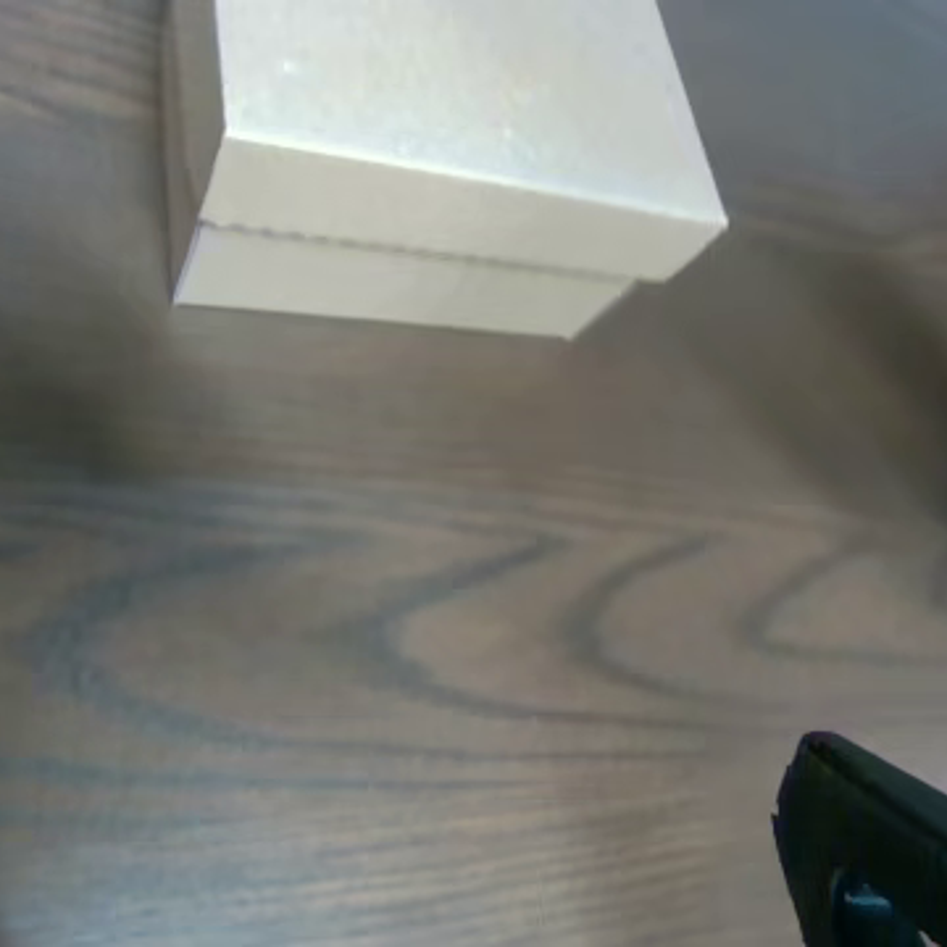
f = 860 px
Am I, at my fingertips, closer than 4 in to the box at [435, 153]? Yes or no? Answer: no
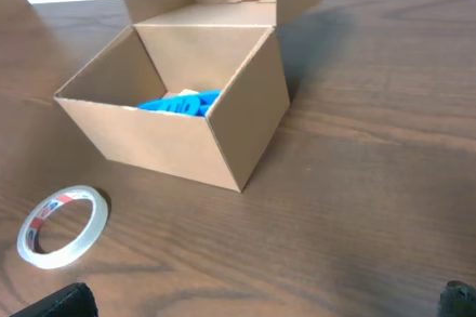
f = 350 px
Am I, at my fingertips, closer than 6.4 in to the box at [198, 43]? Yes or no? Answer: no
